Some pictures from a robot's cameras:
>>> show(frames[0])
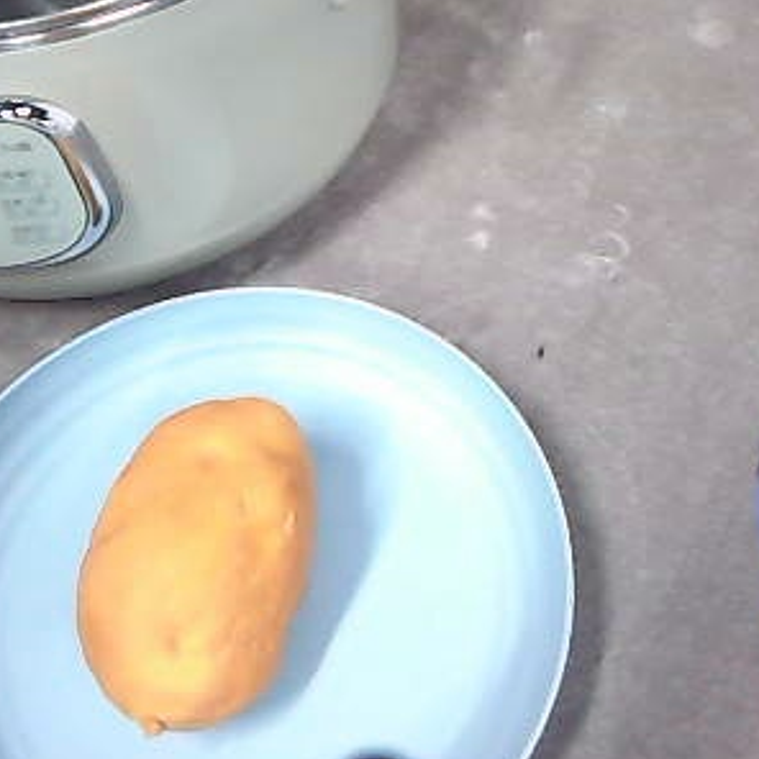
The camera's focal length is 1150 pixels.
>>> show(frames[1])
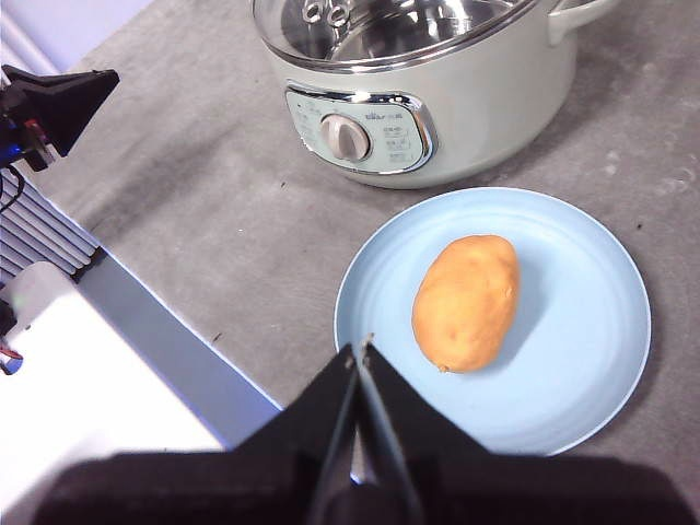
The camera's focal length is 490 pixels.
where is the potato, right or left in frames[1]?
right
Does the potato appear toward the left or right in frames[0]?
left
